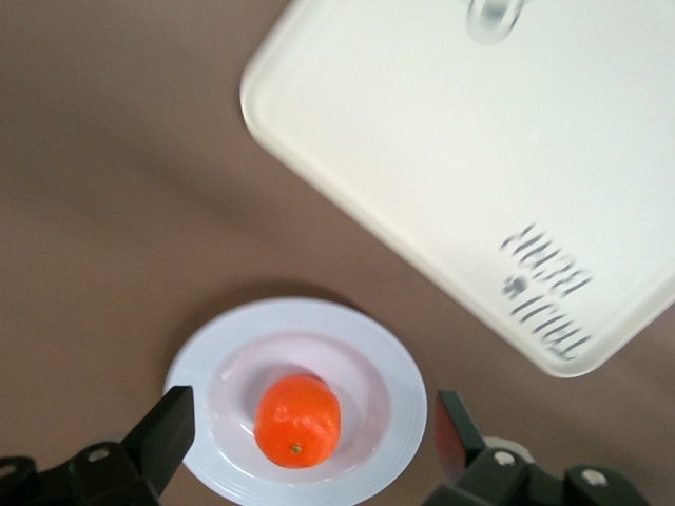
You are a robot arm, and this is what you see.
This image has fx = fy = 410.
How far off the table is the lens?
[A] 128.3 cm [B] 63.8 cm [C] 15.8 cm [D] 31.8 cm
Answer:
D
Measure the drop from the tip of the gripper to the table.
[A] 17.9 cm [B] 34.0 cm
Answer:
A
